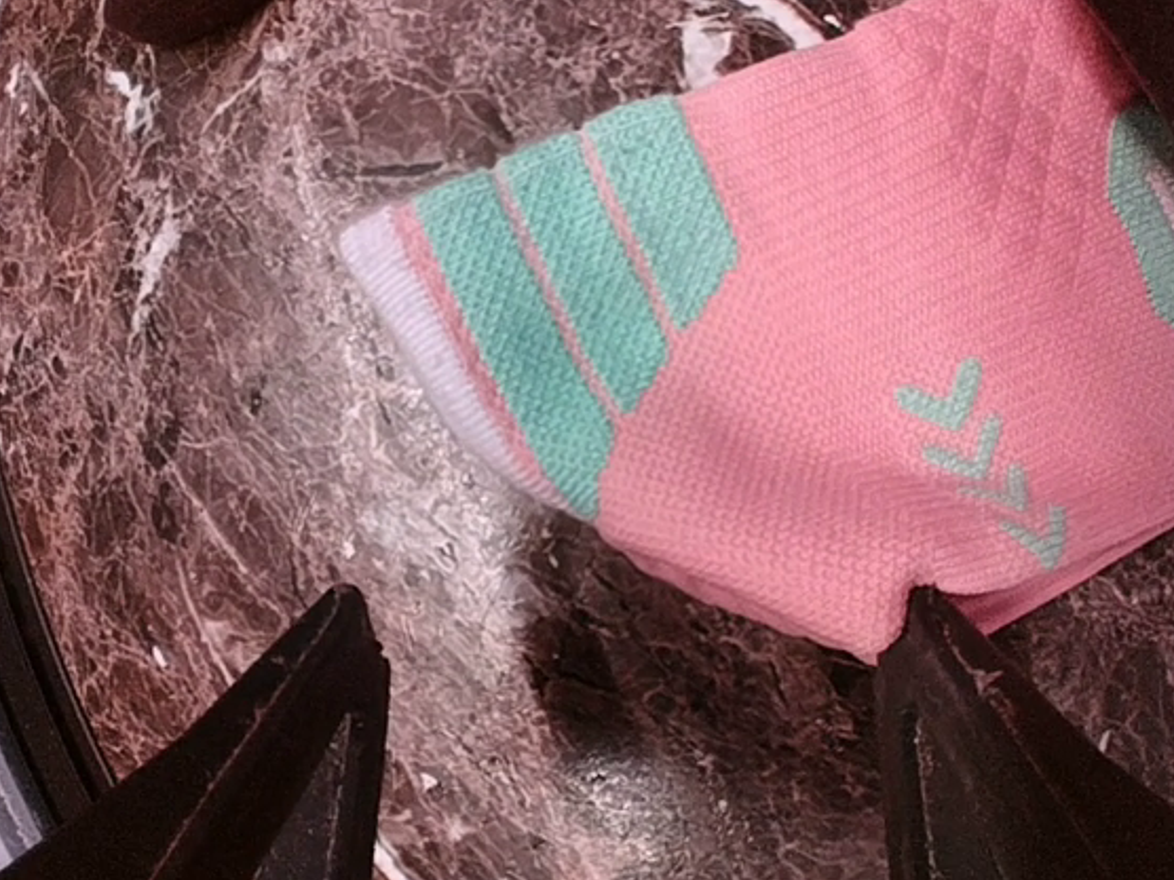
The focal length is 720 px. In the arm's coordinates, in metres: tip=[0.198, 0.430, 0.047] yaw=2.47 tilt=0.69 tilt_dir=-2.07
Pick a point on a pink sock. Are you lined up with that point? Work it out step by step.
Pink sock: at (856, 321)
Spot straight below the gripper: (667, 580)
Error right in the image ~ 0.027 m
Error up in the image ~ 0.040 m
Image right, in the arm's axes = (cos(yaw), sin(yaw)) = (cos(2.47), sin(2.47)) = (-0.783, 0.622)
Image up, in the arm's axes = (-sin(yaw), cos(yaw)) = (-0.622, -0.783)
Move = error right * image right + error up * image up = 0.027 * (-0.783, 0.622) + 0.040 * (-0.622, -0.783) = (-0.046, -0.015) m
Goal = tip + move = (0.198, 0.430) + (-0.046, -0.015) = (0.152, 0.415) m
Length of the move = sqrt((-0.046)**2 + (-0.015)**2) = 0.048 m
Lined up (within 0.02 m)? 0.048 >= 0.02, so no
